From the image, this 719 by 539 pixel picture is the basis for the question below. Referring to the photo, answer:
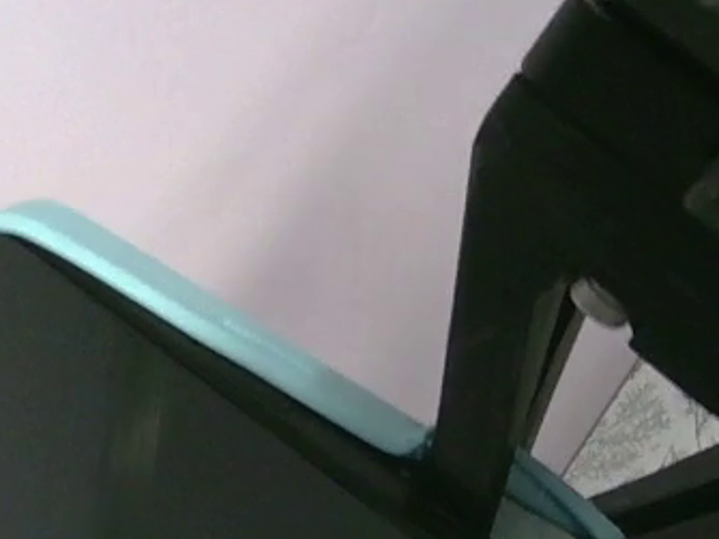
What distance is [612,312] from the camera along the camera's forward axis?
93mm

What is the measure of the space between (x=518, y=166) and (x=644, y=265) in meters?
0.01

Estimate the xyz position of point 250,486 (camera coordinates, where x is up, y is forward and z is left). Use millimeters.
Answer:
(-31, 132, 16)

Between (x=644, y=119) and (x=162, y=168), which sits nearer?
(x=644, y=119)

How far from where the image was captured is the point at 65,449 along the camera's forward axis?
0.492 ft

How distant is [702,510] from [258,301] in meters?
0.33

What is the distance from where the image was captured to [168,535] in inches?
5.58

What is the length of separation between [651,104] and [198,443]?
83mm

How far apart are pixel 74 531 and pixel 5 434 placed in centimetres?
2.1

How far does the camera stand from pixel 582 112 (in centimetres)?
8.3

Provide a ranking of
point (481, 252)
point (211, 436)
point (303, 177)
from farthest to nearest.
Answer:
point (303, 177) → point (211, 436) → point (481, 252)

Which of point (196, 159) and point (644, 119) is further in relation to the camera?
point (196, 159)

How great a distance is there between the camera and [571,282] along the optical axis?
93mm

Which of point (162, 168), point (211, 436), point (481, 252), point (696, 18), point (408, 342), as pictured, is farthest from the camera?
point (408, 342)

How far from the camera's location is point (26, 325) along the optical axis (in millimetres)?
147

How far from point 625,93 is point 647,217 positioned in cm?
1.1

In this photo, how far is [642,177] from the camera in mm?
82

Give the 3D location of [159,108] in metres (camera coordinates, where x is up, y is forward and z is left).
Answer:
(0.070, 0.406, 0.088)

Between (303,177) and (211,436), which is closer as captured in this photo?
(211,436)

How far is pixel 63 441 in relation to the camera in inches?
5.88

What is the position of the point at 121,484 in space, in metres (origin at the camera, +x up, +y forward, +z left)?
(-0.034, 0.145, 0.038)

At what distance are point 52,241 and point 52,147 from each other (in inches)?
10.12

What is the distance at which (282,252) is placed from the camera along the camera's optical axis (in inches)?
17.63
